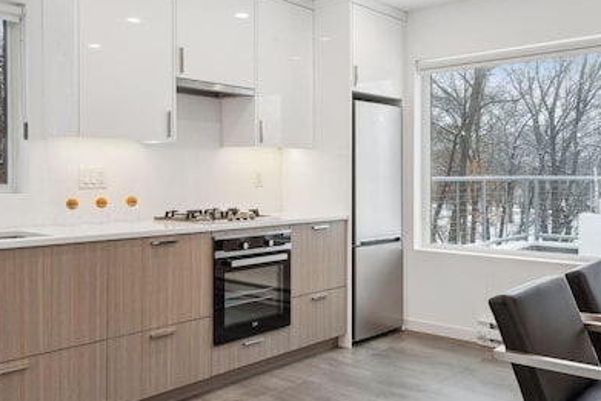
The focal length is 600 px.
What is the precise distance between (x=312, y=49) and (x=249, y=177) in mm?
1051

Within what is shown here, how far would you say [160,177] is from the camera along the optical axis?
3.85m

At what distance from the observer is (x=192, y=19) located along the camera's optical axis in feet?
11.7

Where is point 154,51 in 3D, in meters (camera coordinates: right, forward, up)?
(-0.82, 3.38, 0.84)

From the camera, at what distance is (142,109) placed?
11.0 ft

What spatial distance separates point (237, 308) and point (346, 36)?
6.67ft

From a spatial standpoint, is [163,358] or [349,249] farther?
[349,249]

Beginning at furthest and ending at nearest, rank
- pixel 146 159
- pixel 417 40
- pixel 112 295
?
pixel 417 40
pixel 146 159
pixel 112 295

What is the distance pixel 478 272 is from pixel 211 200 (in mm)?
1973

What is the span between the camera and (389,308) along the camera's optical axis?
456cm

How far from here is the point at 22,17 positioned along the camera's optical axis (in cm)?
322

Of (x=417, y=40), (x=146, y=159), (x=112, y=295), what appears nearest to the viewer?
(x=112, y=295)

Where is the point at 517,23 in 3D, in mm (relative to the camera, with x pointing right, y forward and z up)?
(1504, 4048, 1227)

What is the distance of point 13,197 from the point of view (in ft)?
10.3

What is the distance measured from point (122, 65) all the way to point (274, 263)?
1452 millimetres

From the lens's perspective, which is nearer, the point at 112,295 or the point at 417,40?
the point at 112,295

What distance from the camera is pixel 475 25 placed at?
4.25m

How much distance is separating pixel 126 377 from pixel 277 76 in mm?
2186

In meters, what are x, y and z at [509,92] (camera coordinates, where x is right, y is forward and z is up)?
(1.52, 4.27, 0.79)

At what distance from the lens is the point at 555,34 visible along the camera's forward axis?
388 cm

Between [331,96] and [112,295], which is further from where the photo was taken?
[331,96]

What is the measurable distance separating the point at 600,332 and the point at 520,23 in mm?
2343

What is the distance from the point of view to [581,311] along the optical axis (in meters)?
2.69
